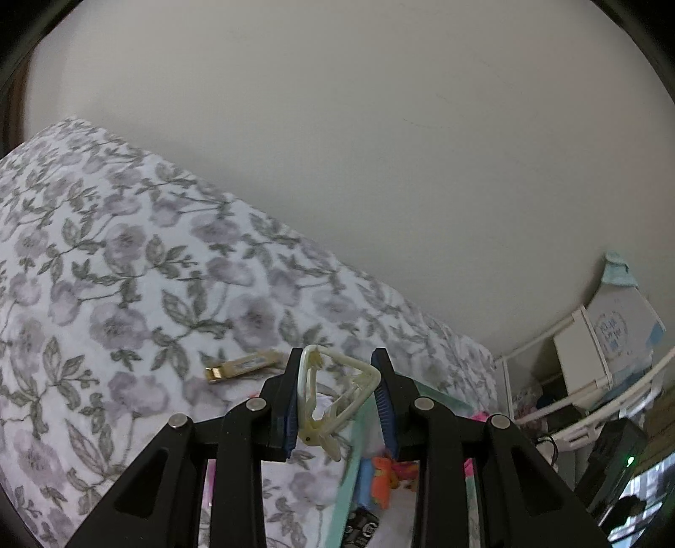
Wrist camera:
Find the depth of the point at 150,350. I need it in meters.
Somewhere near 0.212 meters.

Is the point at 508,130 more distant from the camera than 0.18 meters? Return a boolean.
True

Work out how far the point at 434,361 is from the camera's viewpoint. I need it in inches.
About 17.1 inches from the camera.

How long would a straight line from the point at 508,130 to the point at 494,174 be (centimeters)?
Looks like 8.1 centimeters.

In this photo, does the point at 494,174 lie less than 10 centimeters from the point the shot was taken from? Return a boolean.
False

